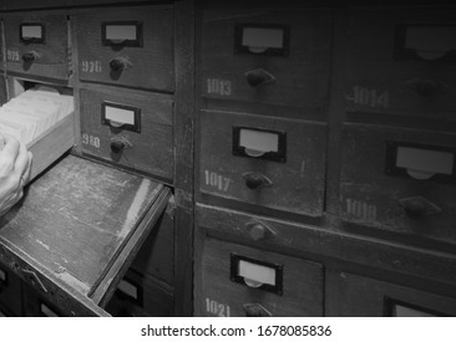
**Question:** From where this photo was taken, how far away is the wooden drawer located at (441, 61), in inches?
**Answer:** 25.8 inches

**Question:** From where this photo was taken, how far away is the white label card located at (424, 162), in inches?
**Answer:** 26.7 inches

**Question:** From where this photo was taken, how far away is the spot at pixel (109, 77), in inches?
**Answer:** 36.9 inches

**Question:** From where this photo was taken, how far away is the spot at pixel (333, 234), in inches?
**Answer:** 30.0 inches

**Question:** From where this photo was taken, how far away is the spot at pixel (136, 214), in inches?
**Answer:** 34.1 inches

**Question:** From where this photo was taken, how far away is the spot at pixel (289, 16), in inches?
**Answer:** 28.9 inches

